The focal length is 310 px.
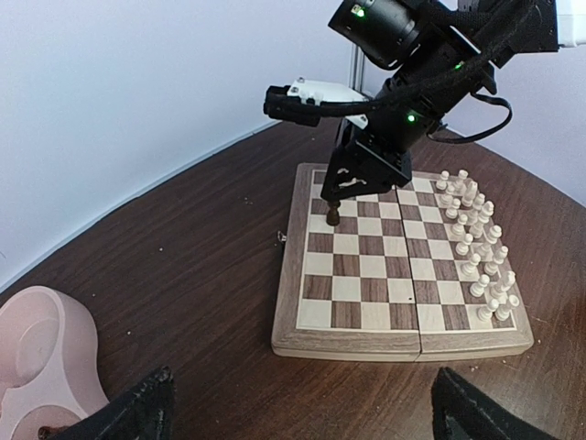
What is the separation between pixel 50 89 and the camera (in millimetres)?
292

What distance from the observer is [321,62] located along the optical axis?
2.156 feet

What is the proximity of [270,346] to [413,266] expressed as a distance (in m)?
0.180

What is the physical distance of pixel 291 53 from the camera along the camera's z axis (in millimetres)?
579

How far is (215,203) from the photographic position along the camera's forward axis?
1.456 ft

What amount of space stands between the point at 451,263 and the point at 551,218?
289 mm

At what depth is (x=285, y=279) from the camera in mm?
324

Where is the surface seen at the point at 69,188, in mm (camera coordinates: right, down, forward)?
(-361, -63, 383)

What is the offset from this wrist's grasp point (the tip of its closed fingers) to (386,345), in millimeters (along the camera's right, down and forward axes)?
(79, 56, 177)

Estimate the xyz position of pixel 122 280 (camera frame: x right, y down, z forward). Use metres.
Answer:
(-0.229, 0.066, 0.345)

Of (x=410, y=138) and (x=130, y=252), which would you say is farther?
(x=130, y=252)

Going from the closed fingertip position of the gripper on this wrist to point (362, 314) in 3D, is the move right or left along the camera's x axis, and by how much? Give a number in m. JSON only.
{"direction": "right", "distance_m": 0.059}

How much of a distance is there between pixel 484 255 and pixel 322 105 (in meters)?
0.267

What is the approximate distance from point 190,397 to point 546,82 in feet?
2.531

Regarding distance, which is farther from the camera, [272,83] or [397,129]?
[272,83]

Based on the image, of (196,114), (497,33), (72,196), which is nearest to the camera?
(497,33)

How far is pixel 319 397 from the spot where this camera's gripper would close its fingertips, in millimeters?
197

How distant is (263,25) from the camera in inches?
19.32

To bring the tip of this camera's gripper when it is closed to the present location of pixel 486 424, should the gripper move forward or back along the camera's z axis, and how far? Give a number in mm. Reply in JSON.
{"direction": "back", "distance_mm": 36}

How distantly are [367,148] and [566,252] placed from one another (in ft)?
1.344

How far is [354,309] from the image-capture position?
298 millimetres

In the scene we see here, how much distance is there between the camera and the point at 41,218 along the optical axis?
364mm

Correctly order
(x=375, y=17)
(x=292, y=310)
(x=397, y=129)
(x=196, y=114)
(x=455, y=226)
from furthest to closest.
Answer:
1. (x=196, y=114)
2. (x=455, y=226)
3. (x=292, y=310)
4. (x=397, y=129)
5. (x=375, y=17)

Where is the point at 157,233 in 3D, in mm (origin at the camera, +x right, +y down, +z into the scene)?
(-204, 6, 402)

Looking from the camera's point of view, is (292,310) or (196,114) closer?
(292,310)

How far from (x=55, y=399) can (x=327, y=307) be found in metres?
0.286

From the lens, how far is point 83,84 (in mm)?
327
